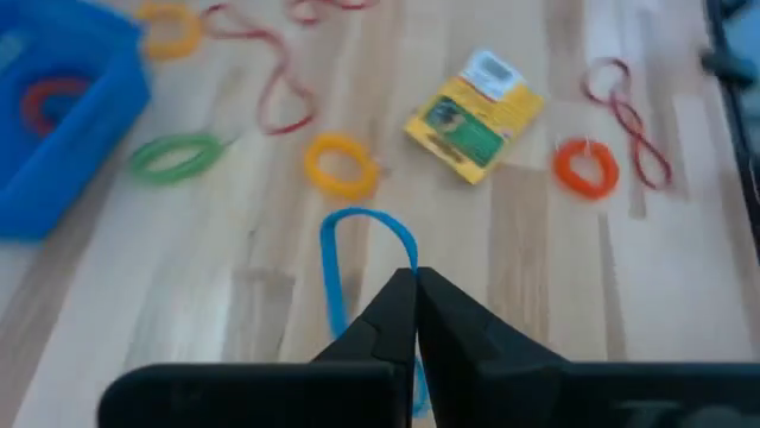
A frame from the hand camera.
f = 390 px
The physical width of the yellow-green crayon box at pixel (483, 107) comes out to 7.0 cm.
